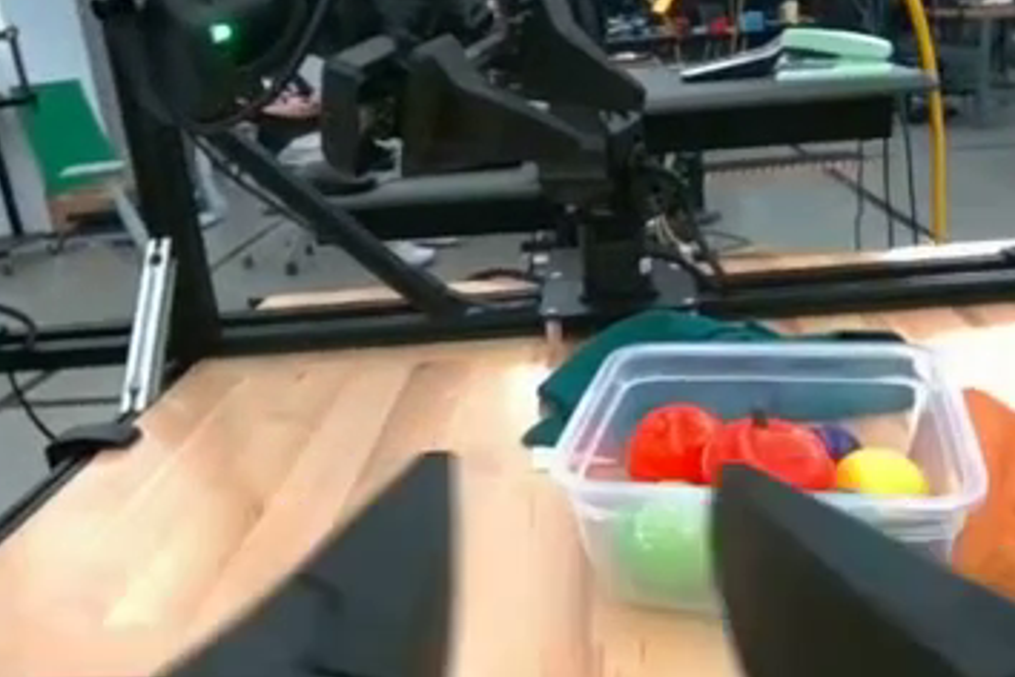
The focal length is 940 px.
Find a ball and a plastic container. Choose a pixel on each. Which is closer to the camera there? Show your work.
Ball: pixel (878, 471), depth ~ 41.3 cm
Plastic container: pixel (873, 388), depth ~ 48.2 cm
Compare the depths: 41.3 < 48.2
Answer: ball
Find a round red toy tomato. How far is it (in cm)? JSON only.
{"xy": [669, 443], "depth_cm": 46.3}
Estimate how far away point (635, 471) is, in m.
0.47
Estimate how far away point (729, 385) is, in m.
0.51
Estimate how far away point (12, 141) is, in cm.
470.3
